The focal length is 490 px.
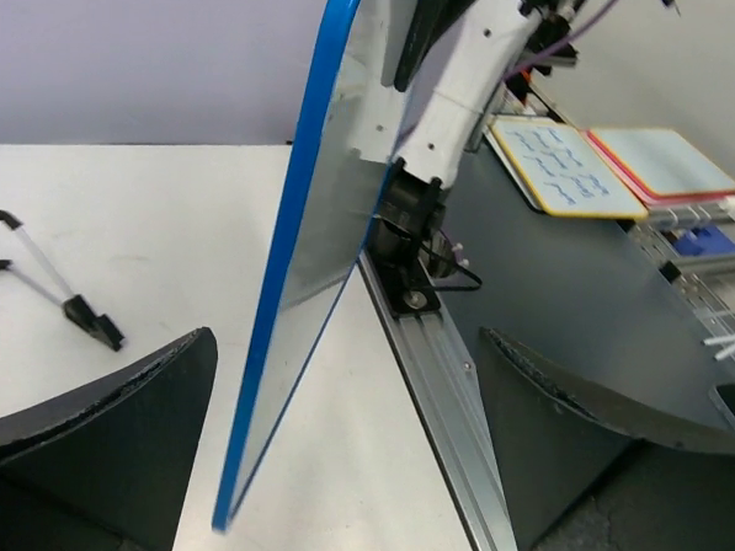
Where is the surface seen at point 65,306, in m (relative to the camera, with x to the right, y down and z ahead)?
(-0.300, 0.031, 0.474)

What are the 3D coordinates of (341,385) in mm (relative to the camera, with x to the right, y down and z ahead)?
(-28, 118, 518)

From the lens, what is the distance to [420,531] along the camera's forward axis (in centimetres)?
43.7

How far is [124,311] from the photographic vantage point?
1.686 ft

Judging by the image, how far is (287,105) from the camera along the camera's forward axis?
79.2 cm

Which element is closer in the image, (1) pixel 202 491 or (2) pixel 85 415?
(2) pixel 85 415

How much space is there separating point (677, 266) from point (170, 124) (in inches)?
32.94

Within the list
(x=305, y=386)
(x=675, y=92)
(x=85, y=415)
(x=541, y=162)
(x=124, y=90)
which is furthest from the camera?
(x=675, y=92)

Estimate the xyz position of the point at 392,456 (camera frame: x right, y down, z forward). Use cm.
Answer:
(2.5, 18.1, 47.8)

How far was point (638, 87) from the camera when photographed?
2229mm

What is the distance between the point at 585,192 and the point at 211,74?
0.646 m

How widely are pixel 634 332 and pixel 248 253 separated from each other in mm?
545

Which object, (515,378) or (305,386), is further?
(305,386)

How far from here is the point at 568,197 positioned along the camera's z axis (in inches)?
32.62

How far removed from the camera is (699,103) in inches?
78.24

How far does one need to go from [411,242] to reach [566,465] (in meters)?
0.529

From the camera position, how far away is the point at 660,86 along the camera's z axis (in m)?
2.130

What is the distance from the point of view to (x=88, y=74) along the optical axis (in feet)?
2.158

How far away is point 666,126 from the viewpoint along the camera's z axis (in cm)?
212.8

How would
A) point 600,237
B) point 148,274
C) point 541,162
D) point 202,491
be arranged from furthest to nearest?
point 541,162 → point 600,237 → point 148,274 → point 202,491

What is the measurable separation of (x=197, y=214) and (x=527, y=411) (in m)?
0.601

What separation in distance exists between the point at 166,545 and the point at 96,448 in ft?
0.146
